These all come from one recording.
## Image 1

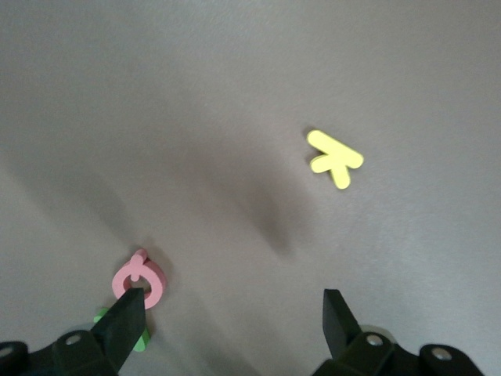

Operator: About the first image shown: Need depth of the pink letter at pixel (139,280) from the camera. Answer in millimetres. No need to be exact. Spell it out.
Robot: one hundred ninety-seven millimetres
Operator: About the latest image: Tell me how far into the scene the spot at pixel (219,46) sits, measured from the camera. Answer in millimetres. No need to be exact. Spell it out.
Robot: one hundred sixty-five millimetres
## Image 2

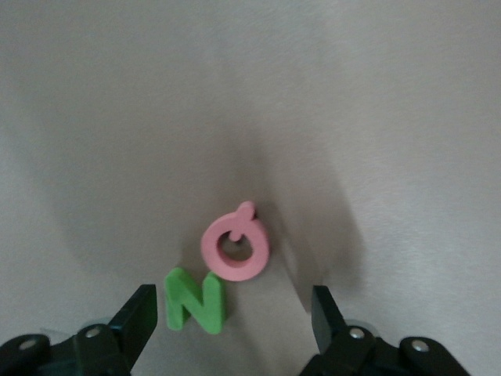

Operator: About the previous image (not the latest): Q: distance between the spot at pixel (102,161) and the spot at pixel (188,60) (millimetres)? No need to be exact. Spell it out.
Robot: seventy-nine millimetres
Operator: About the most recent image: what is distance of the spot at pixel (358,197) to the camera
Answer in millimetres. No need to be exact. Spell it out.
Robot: one hundred thirty-eight millimetres
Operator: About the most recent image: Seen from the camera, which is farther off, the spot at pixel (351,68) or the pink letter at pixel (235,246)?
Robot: the pink letter at pixel (235,246)
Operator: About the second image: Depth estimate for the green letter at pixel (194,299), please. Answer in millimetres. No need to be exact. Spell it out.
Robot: one hundred fifty-three millimetres
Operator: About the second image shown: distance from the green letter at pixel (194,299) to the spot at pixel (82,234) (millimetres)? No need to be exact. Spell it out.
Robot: seventy-one millimetres
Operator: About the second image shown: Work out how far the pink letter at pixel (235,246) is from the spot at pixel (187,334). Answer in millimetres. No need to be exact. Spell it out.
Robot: fifty-nine millimetres
